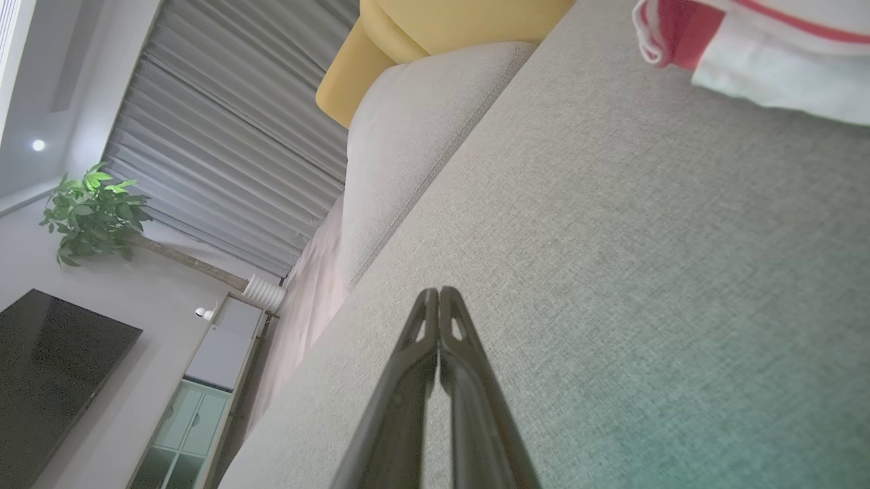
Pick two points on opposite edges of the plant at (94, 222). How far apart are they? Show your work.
True size ≈ 70.6 cm
Edges: (88, 171), (99, 255)
Size in the image = √((99 - 88)² + (255 - 171)²) = 85 px
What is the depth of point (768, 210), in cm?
11.3
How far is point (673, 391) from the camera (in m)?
0.113
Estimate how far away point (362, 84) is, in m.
2.445
